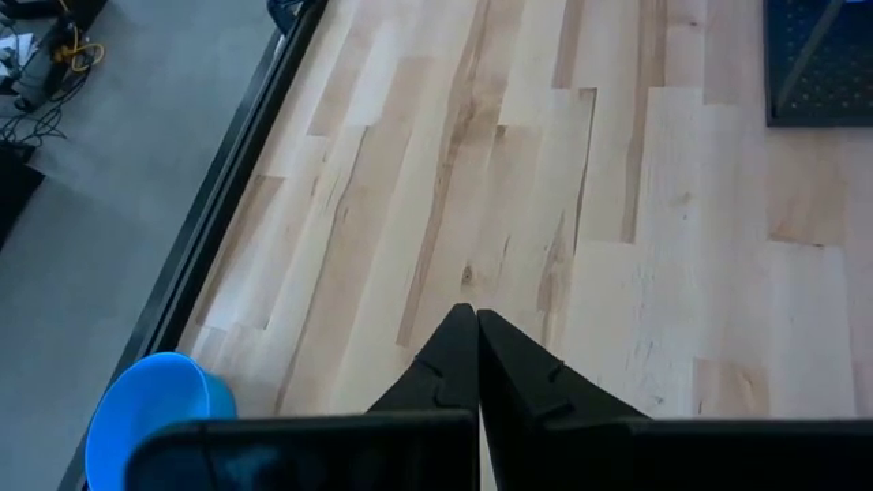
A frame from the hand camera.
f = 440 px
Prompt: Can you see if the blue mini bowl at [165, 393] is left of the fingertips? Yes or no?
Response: Yes

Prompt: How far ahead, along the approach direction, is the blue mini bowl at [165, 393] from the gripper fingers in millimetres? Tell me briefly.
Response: About 231 mm along the axis.

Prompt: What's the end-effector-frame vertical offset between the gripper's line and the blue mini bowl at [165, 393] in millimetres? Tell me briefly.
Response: Shift 202 mm down to line up.

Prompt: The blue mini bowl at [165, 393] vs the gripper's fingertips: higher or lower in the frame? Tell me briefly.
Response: In the frame, the blue mini bowl at [165, 393] appears lower than the gripper's fingertips.

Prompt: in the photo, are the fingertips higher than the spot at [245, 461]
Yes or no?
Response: Yes.

